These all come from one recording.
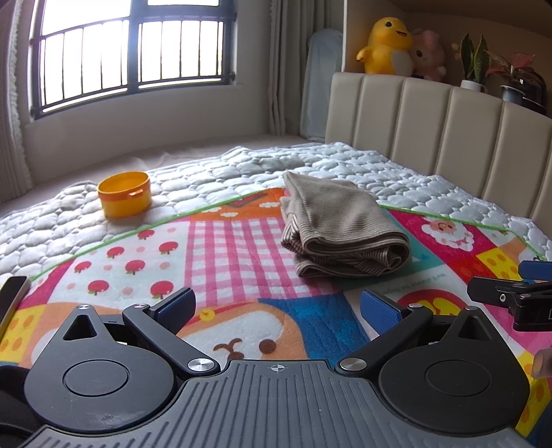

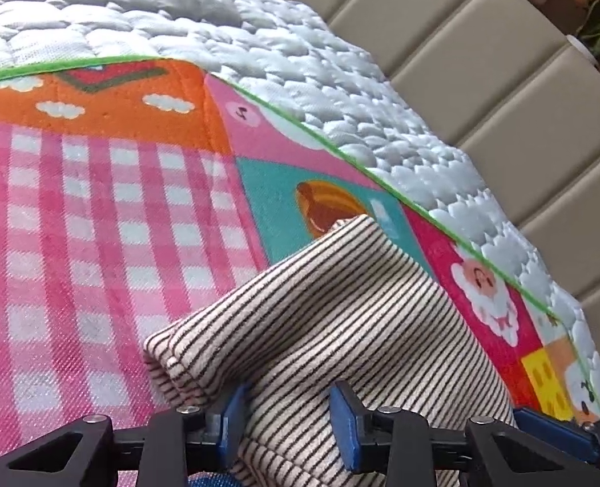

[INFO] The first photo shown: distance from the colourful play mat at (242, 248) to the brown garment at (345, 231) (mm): 146
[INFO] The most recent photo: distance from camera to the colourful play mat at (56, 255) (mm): 164
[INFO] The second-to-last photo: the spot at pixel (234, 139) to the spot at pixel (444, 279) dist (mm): 1462
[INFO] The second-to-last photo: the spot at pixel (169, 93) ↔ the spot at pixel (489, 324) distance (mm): 1639
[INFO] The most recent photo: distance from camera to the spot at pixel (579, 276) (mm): 656
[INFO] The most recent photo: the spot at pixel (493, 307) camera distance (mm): 414
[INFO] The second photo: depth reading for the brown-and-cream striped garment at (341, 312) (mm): 166
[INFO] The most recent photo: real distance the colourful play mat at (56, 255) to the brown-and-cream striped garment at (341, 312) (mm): 124
